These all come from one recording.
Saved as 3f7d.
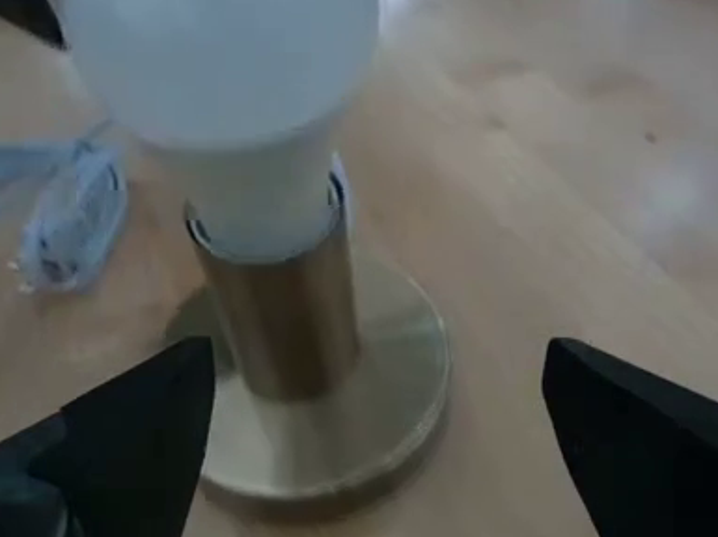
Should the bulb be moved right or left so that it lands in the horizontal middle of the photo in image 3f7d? right
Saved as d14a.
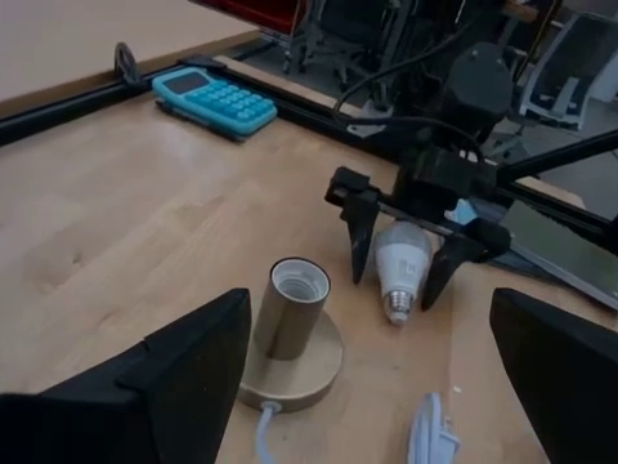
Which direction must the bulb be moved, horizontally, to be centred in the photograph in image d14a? left
